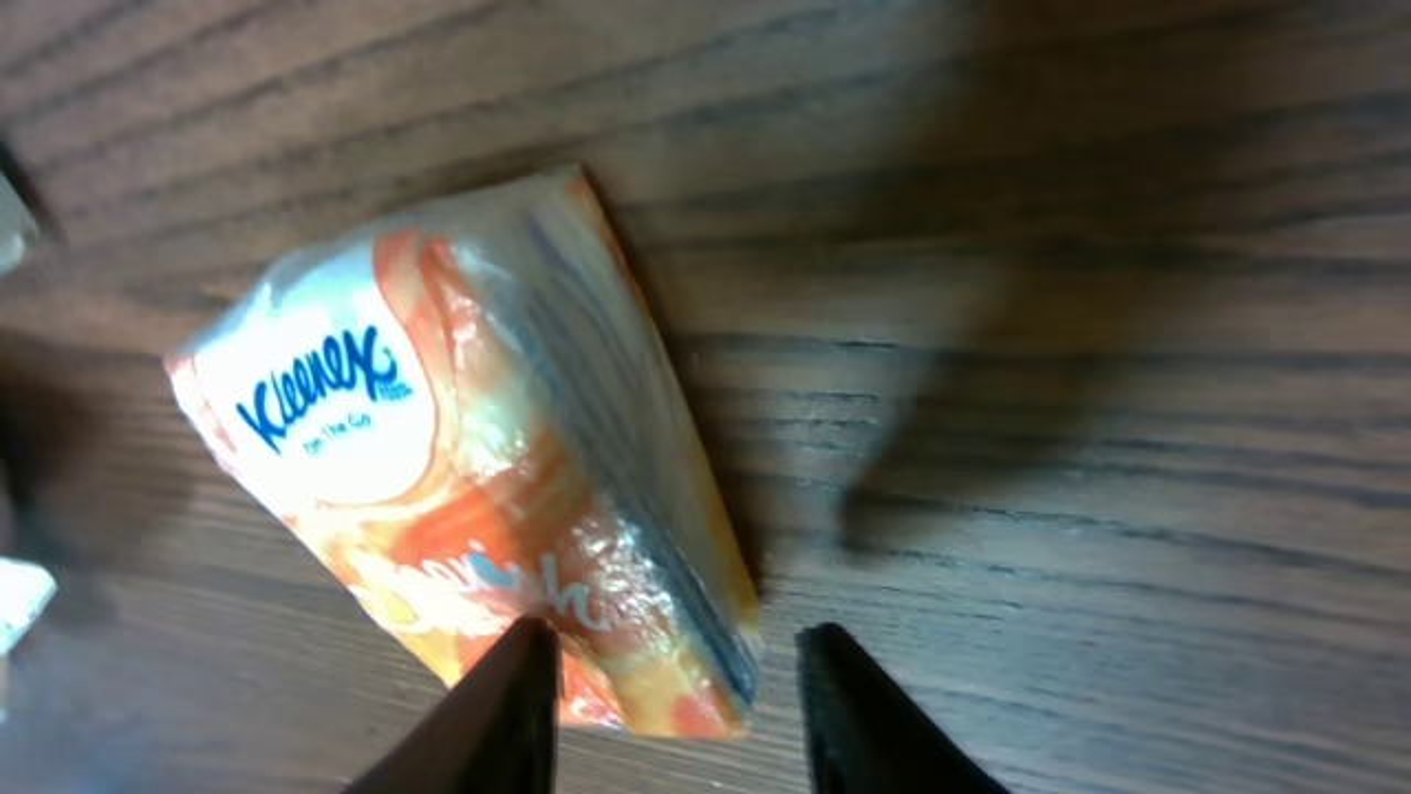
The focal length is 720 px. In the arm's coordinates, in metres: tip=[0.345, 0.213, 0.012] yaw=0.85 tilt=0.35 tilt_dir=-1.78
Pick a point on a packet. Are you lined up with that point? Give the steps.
Packet: pixel (428, 393)
Spot straight below the gripper: (697, 656)
Error right in the image ≈ -0.025 m
Error up in the image ≈ 0.042 m
Image right, in the arm's axes = (cos(yaw), sin(yaw)) = (cos(0.85), sin(0.85)) = (0.660, 0.751)
Image up, in the arm's axes = (-sin(yaw), cos(yaw)) = (-0.751, 0.660)
Move = error right × image right + error up × image up = -0.025 × (0.660, 0.751) + 0.042 × (-0.751, 0.660) = (-0.048, 0.009) m
Target = tip + move = (0.345, 0.213) + (-0.048, 0.009) = (0.297, 0.222) m
Length of the move = √((-0.048)² + 0.009²) = 0.049 m
Lined up (within 0.02 m)? 0.049 ≥ 0.02, so no
